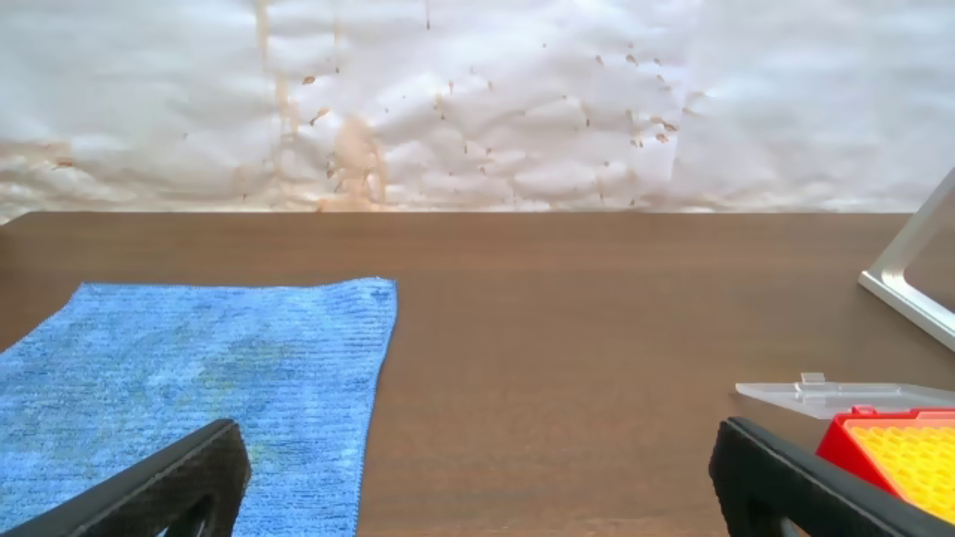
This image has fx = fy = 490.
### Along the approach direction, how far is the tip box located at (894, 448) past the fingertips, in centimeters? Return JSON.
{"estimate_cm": 11.4}

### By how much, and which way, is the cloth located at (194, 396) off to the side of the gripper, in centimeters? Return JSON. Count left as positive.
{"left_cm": 20.1}

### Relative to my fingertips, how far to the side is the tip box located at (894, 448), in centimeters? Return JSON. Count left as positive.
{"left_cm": -20.2}

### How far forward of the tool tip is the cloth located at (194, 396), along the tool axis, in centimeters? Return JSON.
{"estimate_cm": 17.6}

